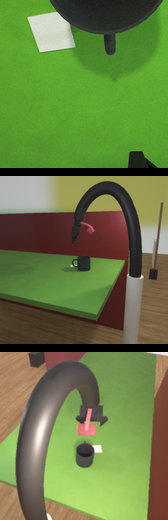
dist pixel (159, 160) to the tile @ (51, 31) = 30.5 cm.
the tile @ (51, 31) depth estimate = 27.3 cm.
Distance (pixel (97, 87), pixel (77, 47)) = 6.8 cm.
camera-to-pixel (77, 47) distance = 28.7 cm.
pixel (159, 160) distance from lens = 41.9 cm.
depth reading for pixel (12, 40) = 28.7 cm.
